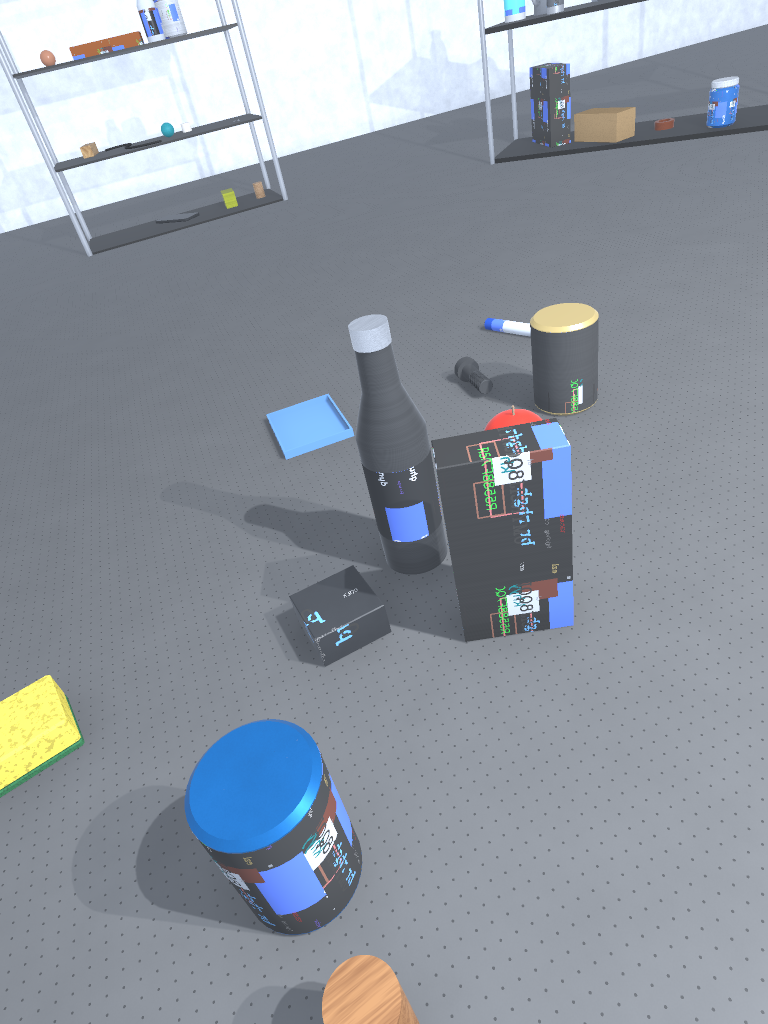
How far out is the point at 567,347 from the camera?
0.704 metres

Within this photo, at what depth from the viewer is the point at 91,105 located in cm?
259.5

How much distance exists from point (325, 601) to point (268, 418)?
406 millimetres

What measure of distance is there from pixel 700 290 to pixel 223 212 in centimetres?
165.7

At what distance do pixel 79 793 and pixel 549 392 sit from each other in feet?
1.987

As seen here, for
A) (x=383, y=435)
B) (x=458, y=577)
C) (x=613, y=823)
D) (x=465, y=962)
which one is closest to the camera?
(x=465, y=962)

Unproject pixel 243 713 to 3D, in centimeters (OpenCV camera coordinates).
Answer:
(-11.0, 15.8, 50.7)

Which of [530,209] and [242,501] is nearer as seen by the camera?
[242,501]

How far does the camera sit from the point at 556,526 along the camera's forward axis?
1.480 ft

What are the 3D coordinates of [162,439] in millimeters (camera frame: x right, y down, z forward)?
(-313, -102, 910)

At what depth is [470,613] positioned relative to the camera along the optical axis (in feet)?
1.642

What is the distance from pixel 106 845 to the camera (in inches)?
17.35

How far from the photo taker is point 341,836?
35.9cm

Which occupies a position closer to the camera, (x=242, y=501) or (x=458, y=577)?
(x=458, y=577)

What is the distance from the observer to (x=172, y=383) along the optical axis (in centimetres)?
106.5

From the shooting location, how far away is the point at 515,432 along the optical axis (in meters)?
0.435

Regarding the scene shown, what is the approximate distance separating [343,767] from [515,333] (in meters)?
0.708
